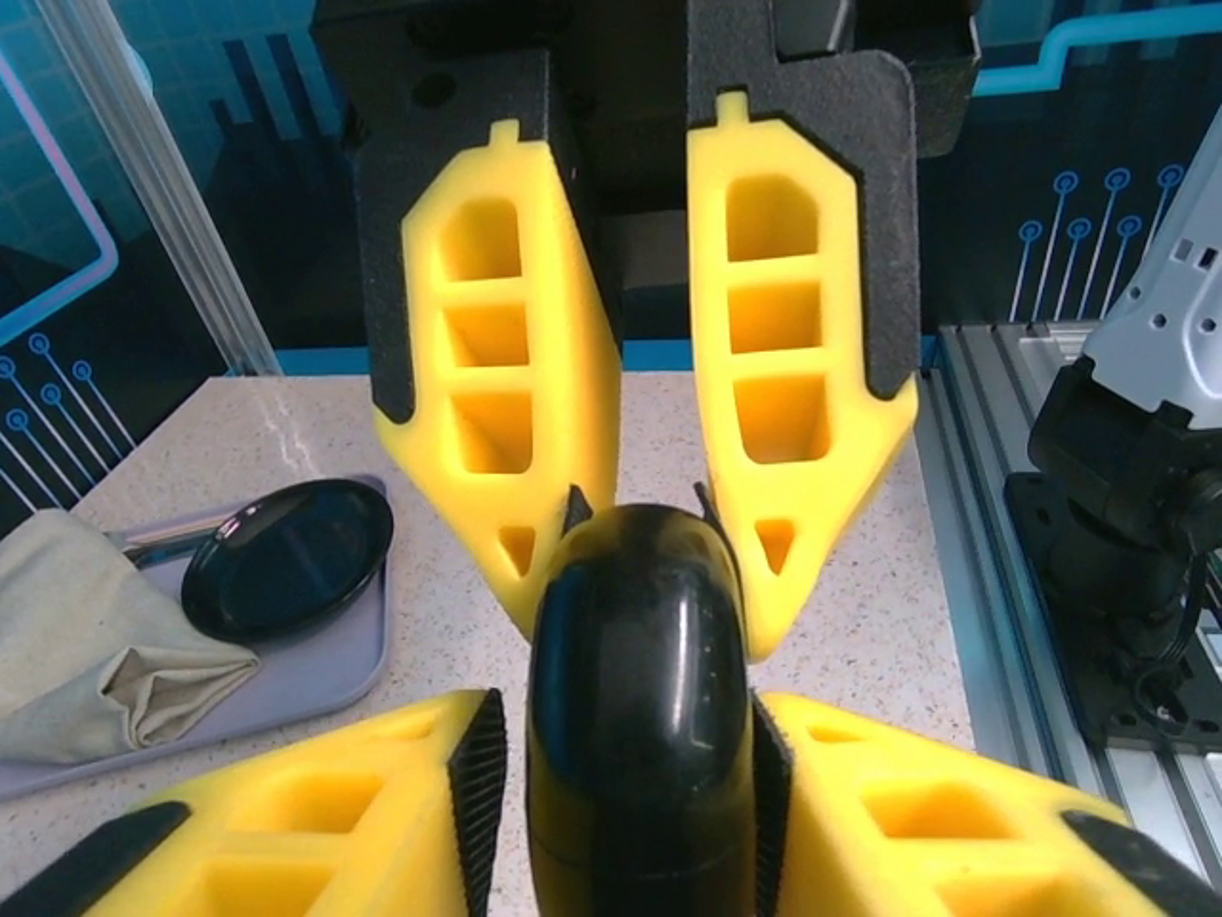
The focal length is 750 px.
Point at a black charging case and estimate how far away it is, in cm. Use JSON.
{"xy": [640, 709], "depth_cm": 6.2}
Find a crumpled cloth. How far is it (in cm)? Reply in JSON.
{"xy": [96, 640], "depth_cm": 48.0}
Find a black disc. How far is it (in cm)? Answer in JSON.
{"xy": [289, 558], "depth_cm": 52.9}
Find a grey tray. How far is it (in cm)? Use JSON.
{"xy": [354, 660], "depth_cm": 46.5}
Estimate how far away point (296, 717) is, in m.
0.434
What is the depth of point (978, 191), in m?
0.598
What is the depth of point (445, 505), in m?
0.093
